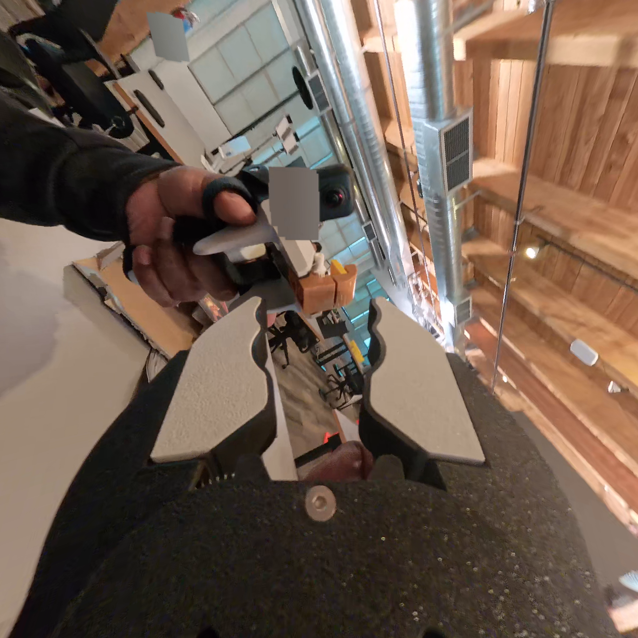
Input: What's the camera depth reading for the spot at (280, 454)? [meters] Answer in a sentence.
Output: The spot at (280, 454) is at a depth of 0.65 m.
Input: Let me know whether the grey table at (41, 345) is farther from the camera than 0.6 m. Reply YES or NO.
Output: NO
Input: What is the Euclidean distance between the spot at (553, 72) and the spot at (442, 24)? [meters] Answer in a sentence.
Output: Between the spot at (553, 72) and the spot at (442, 24), the distance is 0.97 m.
